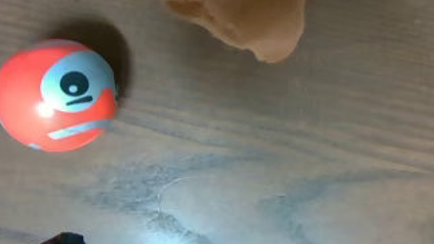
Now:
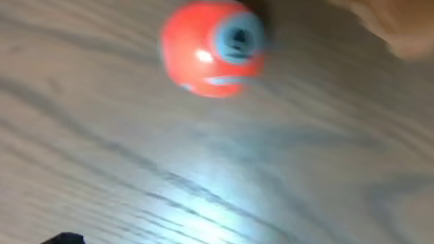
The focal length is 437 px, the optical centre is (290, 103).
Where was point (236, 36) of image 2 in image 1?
[75, 81]
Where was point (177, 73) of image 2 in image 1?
[20, 133]
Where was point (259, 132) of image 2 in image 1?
[140, 173]
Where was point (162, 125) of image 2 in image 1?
[31, 190]
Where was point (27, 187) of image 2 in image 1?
out of view
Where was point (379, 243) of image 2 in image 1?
out of view
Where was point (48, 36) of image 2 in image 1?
out of view
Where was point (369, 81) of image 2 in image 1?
[245, 92]
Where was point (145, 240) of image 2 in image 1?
out of view
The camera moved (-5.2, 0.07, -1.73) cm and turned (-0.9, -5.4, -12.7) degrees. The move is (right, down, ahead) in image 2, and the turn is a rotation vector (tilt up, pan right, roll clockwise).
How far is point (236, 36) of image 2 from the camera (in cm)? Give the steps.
In image 1: (75, 81)
Lens distortion: small
Without the rotation = (75, 81) rotated by (0.9, 5.4, 12.7) degrees = (134, 35)
Disparity in x = 134 - 236 = -102 px
Pixels from centre = 134 - 290 = -156 px
Depth = (focal length × move right - pixels from centre × move ahead) / disparity = (437 × (-5.2) - (-156) × (-1.73)) / (-102) = (-2272.4 - 269.88) / (-102) = -2542.28 / (-102) = 24.9 cm
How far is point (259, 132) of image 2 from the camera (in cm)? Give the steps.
In image 1: (140, 173)
Lens distortion: small
Without the rotation = (140, 173) rotated by (0.9, 5.4, 12.7) degrees = (174, 135)
Disparity in x = 174 - 259 = -85 px
Pixels from centre = 174 - 290 = -116 px
Depth = (focal length × move right - pixels from centre × move ahead) / disparity = (437 × (-5.2) - (-116) × (-1.73)) / (-85) = (-2272.4 - 200.68) / (-85) = -2473.08 / (-85) = 29.1 cm
